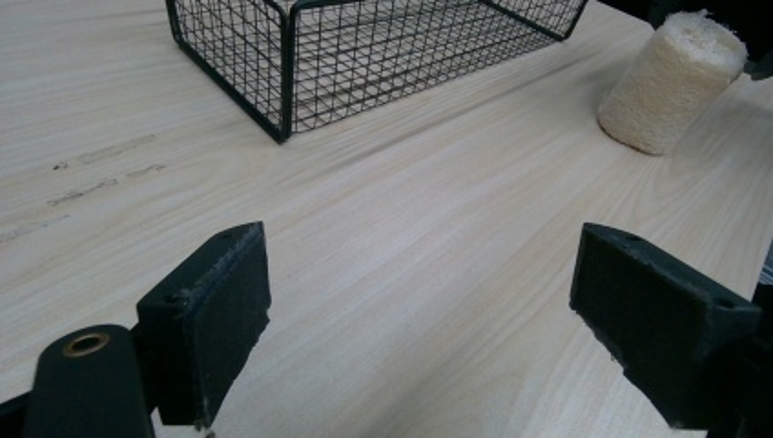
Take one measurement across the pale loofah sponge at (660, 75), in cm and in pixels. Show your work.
Real size ≈ 6.0 cm
Opposite edges: (639, 55), (700, 112)
Size in pixels = √((700 − 639)² + (112 − 55)²) = 83 px
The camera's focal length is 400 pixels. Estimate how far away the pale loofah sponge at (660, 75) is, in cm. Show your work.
Distance from the camera = focal length × real size ÷ size in pixels = 400 × 6.0 ÷ 83 = 28.9 cm
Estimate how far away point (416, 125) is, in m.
0.281
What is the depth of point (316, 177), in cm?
22.9
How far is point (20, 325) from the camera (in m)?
0.149
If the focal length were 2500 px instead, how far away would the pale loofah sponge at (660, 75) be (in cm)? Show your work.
Distance from the camera = focal length × real size ÷ size in pixels = 2500 × 6.0 ÷ 83 = 180.7 cm
